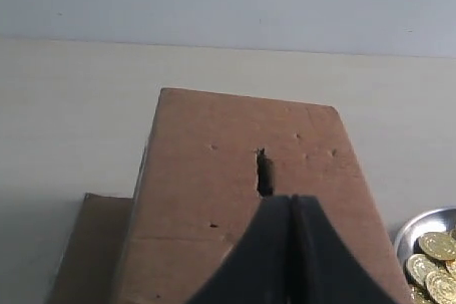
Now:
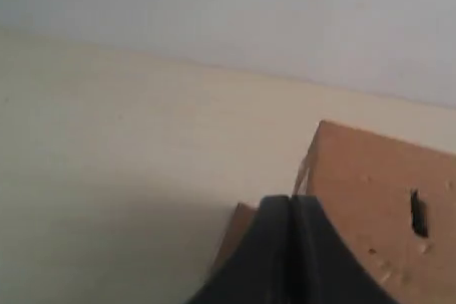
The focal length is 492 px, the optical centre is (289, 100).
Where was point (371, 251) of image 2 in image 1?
[212, 226]
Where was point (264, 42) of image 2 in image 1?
[105, 5]
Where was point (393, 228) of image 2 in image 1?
[237, 195]
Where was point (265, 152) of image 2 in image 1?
[117, 127]
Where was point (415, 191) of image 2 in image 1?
[261, 150]
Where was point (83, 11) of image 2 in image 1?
out of view
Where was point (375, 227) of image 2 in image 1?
[218, 198]
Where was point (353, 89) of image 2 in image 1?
[213, 45]
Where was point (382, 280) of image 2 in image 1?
[223, 255]
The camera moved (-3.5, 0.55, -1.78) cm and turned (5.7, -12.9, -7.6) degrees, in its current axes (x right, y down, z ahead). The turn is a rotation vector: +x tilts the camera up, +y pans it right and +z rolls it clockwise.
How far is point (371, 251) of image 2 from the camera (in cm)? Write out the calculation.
Same point in image 1: (212, 226)
Lens distortion: small
With the camera's turn undone = (212, 226) rotated by (-5.7, 12.9, 7.6) degrees = (303, 273)
Disparity in x = 303 - 371 = -68 px
Pixels from centre = 303 - 289 = 14 px
Depth = (focal length * move right - pixels from centre * move ahead) / disparity = (492 * (-3.5) - 14 * (-1.78)) / (-68) = (-1722 - (-24.92)) / (-68) = -1697.08 / (-68) = 25.0 cm
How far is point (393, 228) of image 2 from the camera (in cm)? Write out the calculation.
Same point in image 1: (237, 195)
Lens distortion: small
With the camera's turn undone = (237, 195) rotated by (-5.7, 12.9, 7.6) degrees = (332, 246)
Disparity in x = 332 - 393 = -61 px
Pixels from centre = 332 - 289 = 43 px
Depth = (focal length * move right - pixels from centre * move ahead) / disparity = (492 * (-3.5) - 43 * (-1.78)) / (-61) = (-1722 - (-76.54)) / (-61) = -1645.46 / (-61) = 27.0 cm
